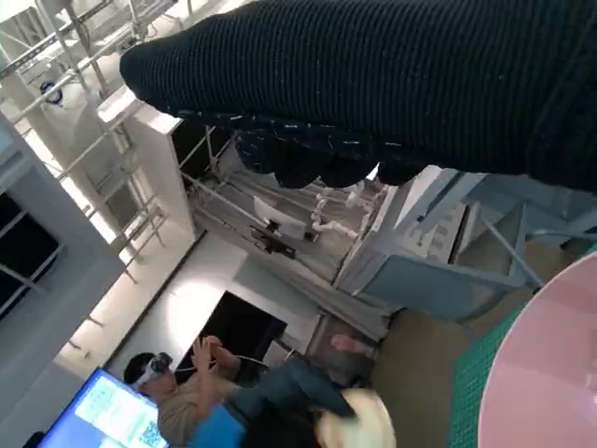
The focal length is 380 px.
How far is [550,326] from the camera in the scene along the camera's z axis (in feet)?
1.016

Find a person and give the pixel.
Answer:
[235, 395]

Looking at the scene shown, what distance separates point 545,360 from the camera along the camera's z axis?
320mm
